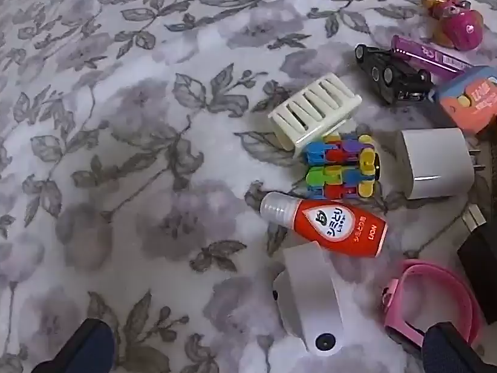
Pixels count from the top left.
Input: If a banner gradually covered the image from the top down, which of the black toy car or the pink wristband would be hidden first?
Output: the black toy car
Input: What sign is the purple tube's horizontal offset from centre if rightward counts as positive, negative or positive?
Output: positive
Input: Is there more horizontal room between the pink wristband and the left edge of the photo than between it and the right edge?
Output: yes
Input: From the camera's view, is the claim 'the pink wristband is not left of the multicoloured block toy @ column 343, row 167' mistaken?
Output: no
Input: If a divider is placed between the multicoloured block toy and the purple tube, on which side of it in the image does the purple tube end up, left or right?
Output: right
